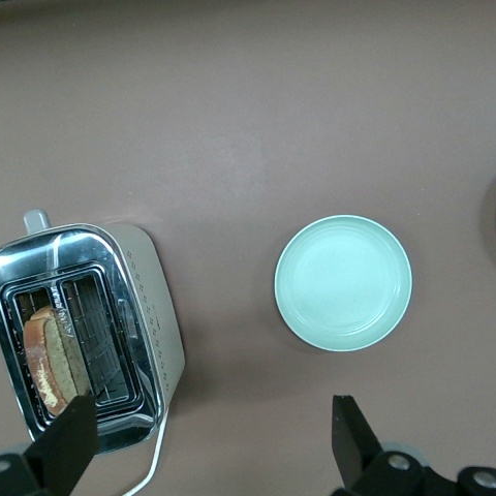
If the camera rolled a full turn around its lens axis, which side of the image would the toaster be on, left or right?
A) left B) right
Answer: A)
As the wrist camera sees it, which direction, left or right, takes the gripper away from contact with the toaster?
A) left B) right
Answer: B)
